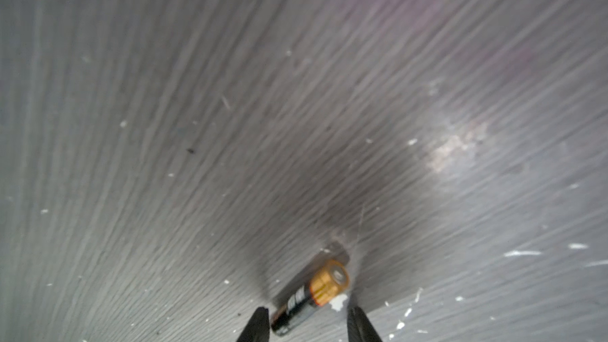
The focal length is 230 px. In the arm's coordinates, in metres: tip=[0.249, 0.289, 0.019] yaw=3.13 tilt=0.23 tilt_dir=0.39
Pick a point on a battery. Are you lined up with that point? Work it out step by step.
Battery: pixel (316, 292)
Where the gripper would land: (307, 319)
Gap right in the picture ≈ 0.004 m
Gap up in the picture ≈ 0.017 m
Picture right, in the arm's axes = (cos(yaw), sin(yaw)) = (cos(3.13), sin(3.13)) = (-1.000, 0.012)
Picture up, in the arm's axes = (-sin(yaw), cos(yaw)) = (-0.012, -1.000)
Move = gap right × picture right + gap up × picture up = 0.004 × (-1.000, 0.012) + 0.017 × (-0.012, -1.000) = (-0.004, -0.017) m
New position = tip + move = (0.249, 0.289) + (-0.004, -0.017) = (0.245, 0.272) m
Length of the move = √((-0.004)² + (-0.017)²) = 0.017 m
Lined up (within 0.02 m)? 0.017 < 0.02, so yes
